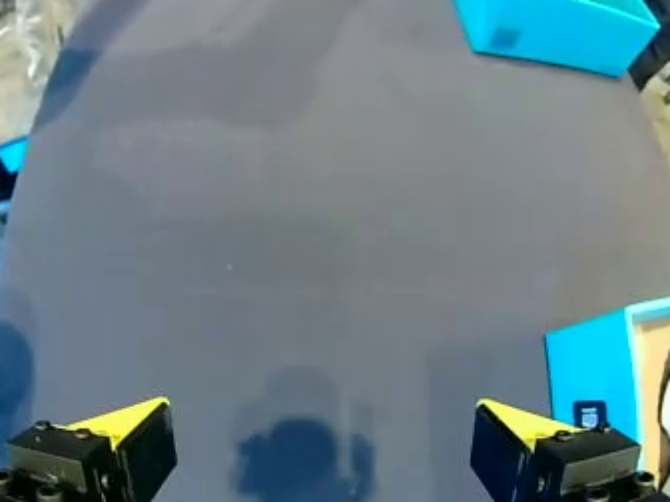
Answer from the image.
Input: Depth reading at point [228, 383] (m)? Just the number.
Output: 0.387
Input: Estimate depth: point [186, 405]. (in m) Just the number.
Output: 0.377
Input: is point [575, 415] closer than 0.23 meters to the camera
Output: no
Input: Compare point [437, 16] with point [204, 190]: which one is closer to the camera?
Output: point [204, 190]
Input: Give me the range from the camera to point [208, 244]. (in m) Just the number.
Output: 0.431
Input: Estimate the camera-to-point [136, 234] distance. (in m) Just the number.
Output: 0.428
